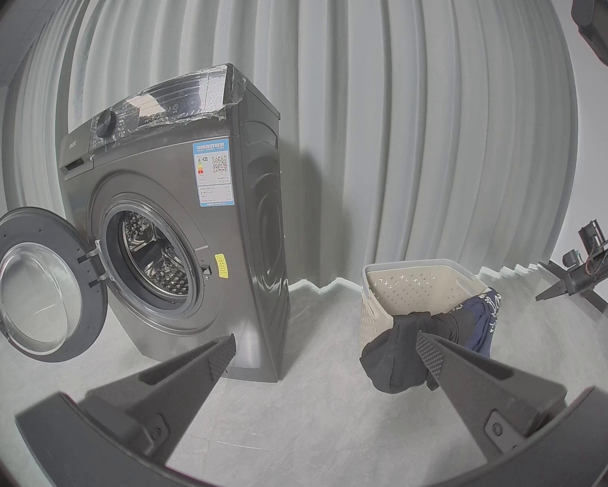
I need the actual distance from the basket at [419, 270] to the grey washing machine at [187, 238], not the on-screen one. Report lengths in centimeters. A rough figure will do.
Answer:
Roughly 70 cm
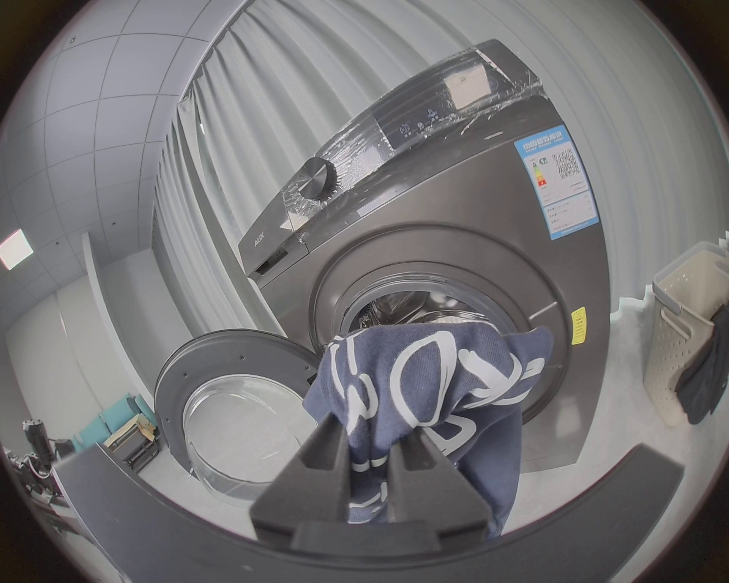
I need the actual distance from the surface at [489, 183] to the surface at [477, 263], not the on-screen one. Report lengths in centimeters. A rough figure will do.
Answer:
Roughly 9 cm
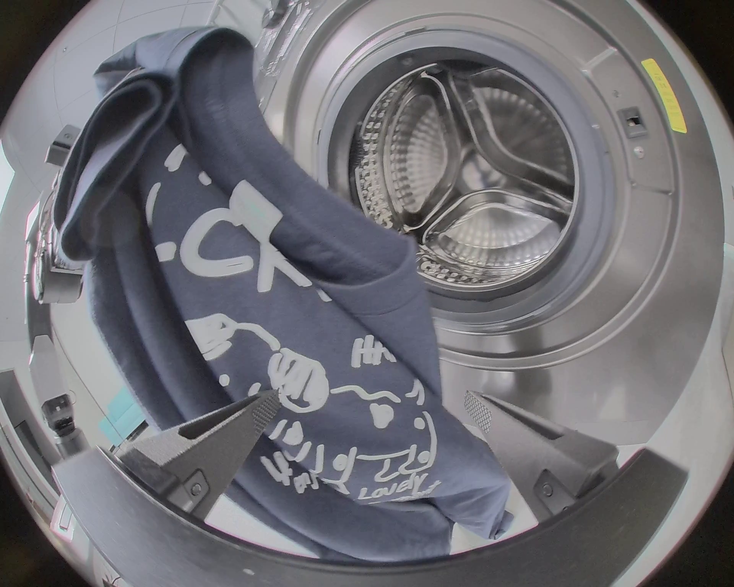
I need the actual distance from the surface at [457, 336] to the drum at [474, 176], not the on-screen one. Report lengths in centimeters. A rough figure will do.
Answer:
Roughly 34 cm
